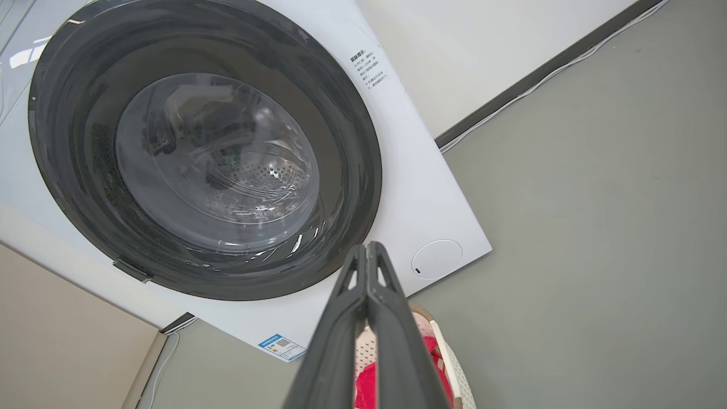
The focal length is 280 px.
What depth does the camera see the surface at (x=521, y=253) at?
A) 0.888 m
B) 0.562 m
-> B)
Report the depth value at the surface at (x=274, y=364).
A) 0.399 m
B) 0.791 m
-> B)
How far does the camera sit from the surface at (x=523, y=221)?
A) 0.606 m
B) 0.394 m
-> A)
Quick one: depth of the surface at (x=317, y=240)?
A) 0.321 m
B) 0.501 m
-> B)
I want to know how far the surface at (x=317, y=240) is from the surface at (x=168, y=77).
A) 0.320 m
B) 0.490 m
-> A)
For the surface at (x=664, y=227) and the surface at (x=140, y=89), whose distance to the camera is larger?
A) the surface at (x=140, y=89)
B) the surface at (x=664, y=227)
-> B)
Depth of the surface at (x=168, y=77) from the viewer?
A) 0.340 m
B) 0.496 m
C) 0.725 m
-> A)
